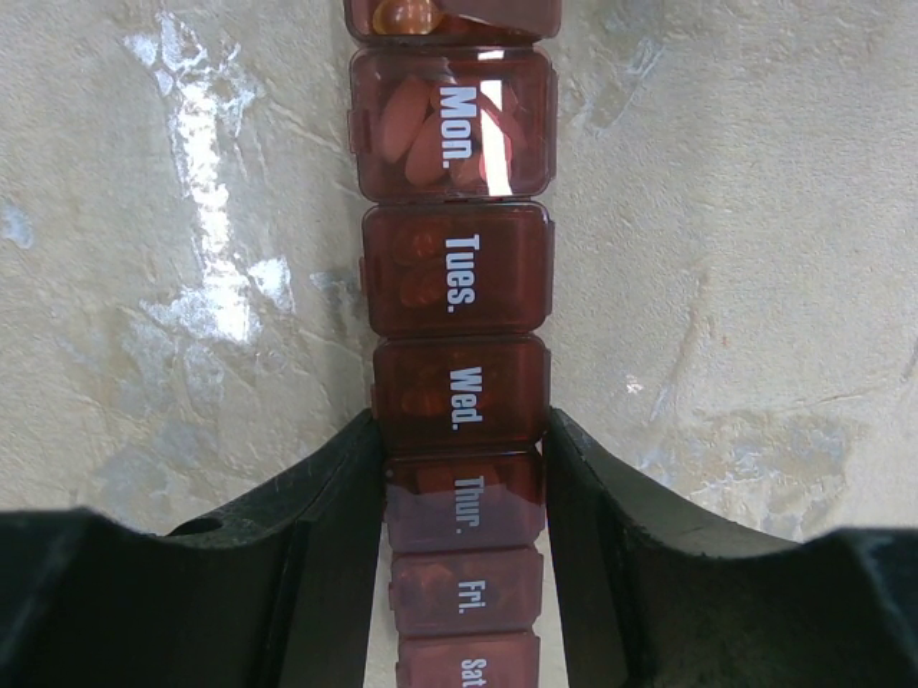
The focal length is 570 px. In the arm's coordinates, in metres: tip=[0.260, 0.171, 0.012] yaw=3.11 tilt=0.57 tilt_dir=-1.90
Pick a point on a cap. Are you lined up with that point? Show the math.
Cap: pixel (464, 393)
Where the gripper would land: (465, 420)
Error right in the picture ≈ -0.004 m
Error up in the picture ≈ 0.016 m
Picture right, in the arm's axes = (cos(yaw), sin(yaw)) = (cos(3.11), sin(3.11)) = (-1.000, 0.032)
Picture up, in the arm's axes = (-sin(yaw), cos(yaw)) = (-0.032, -1.000)
Move = error right × picture right + error up × picture up = -0.004 × (-1.000, 0.032) + 0.016 × (-0.032, -1.000) = (0.003, -0.016) m
Target = tip + move = (0.260, 0.171) + (0.003, -0.016) = (0.263, 0.155) m
Distance to move = √(0.003² + (-0.016)²) = 0.016 m
Lined up (within 0.02 m)? 0.016 < 0.02, so yes
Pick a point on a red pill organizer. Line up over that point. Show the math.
Red pill organizer: pixel (451, 122)
Where the gripper would land: (465, 420)
Error right in the picture ≈ -0.005 m
Error up in the picture ≈ 0.073 m
Picture right, in the arm's axes = (cos(yaw), sin(yaw)) = (cos(3.11), sin(3.11)) = (-1.000, 0.032)
Picture up, in the arm's axes = (-sin(yaw), cos(yaw)) = (-0.032, -1.000)
Move = error right × picture right + error up × picture up = -0.005 × (-1.000, 0.032) + 0.073 × (-0.032, -1.000) = (0.003, -0.073) m
Target = tip + move = (0.260, 0.171) + (0.003, -0.073) = (0.263, 0.098) m
Distance to move = √(0.003² + (-0.073)²) = 0.073 m
Lined up to begin with (within 0.02 m)? 0.073 ≥ 0.02, so no
